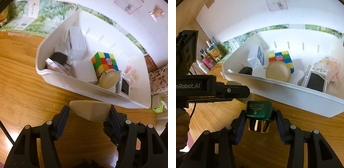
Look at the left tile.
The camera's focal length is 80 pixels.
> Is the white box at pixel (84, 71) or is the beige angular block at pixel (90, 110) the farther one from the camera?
the white box
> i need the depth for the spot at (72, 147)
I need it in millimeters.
approximately 145 millimeters
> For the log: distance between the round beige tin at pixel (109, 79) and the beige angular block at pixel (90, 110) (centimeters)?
approximately 9.8 centimeters
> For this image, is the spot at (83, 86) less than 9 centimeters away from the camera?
no
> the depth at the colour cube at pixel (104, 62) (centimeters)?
approximately 18.1 centimeters
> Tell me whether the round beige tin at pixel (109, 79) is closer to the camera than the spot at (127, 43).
yes
